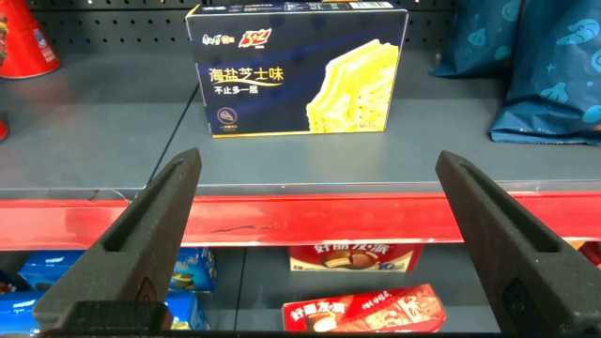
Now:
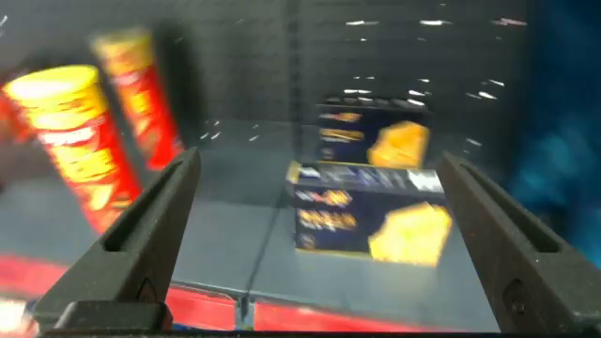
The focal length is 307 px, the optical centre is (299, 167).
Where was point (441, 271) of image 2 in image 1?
[392, 136]
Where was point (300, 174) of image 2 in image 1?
[198, 9]
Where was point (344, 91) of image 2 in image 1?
out of view
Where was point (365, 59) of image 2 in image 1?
out of view
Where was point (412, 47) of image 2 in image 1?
out of view
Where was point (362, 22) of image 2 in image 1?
out of view
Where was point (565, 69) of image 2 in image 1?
out of view
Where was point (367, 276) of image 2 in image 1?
[306, 149]
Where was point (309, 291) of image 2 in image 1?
[233, 173]
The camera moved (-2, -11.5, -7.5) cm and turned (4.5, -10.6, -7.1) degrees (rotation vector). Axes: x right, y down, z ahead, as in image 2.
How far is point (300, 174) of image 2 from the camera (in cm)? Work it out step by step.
In image 1: (198, 9)
Lens distortion: small
Without the rotation = (198, 9) rotated by (-4.5, 10.6, 7.1) degrees = (277, 36)
Parallax in y = 36 - 174 = -138 px
Pixels from centre = 36 - 167 = -131 px
Depth = (focal length * move down - pixels from centre * move ahead) / parallax = (307 * (-11.5) - (-131) * (-7.5)) / (-138) = (-3530.5 - 982.5) / (-138) = -4513 / (-138) = 32.7 cm
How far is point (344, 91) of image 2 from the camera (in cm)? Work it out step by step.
In image 1: out of view, so can't triangulate
Depth by eye: about 32.9 cm
